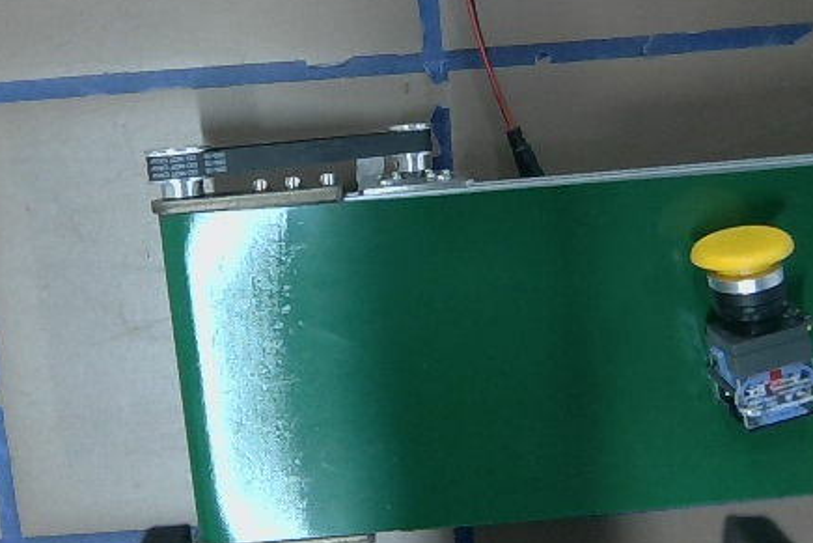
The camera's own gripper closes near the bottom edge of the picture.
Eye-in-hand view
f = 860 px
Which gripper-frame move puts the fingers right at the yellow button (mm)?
right 130 mm, up 26 mm, forward 193 mm
